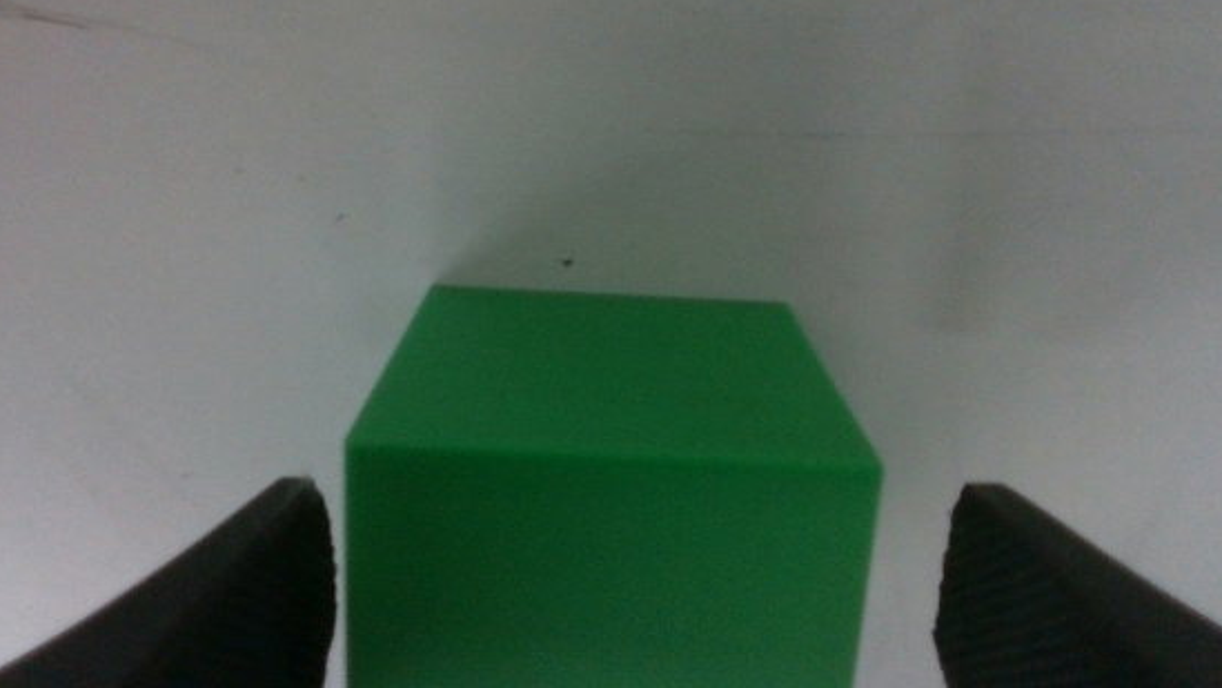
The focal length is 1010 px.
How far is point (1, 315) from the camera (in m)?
0.149
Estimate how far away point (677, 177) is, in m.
0.143
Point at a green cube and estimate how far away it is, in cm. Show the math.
Pixel: (617, 468)
Edges: (348, 487), (878, 487)
Apparent span = 878 - 348 = 530 px
True span ≈ 5.8 cm
Distance = focal length * true span / apparent span = 1010 * 5.8 / 530 = 11.1 cm
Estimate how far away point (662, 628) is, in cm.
11.0
